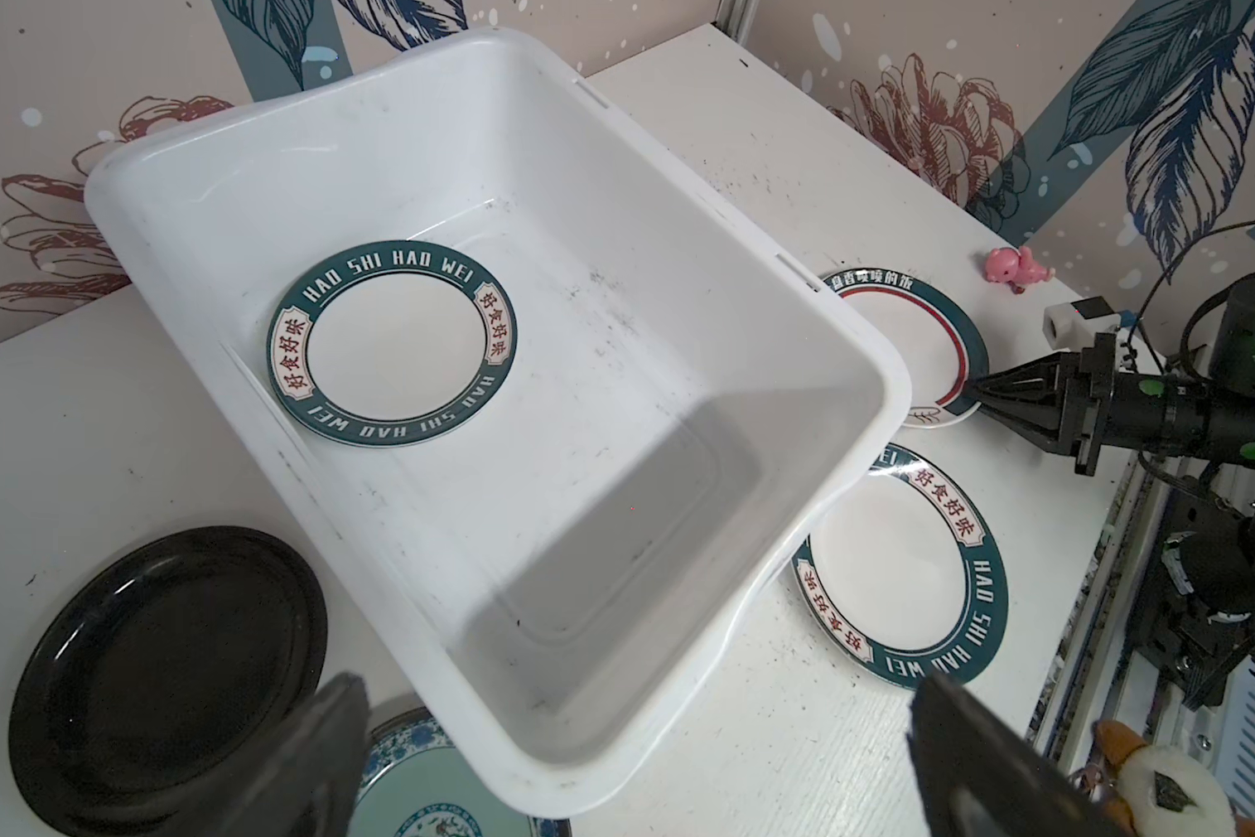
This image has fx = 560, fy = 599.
If the plastic bin at column 380, row 150 were picked up and set down at the small black plate at column 165, row 684, which way would it have moved across the image: left or right?
(A) right
(B) left
Answer: B
Would a 0.2 m gap between the fingers be too small for the plastic bin at column 380, row 150?
(A) No
(B) Yes
Answer: B
Taking the small black plate at column 165, row 684 as the starting point, is the plastic bin at column 380, row 150 up or down in the frame?
(A) down
(B) up
Answer: B
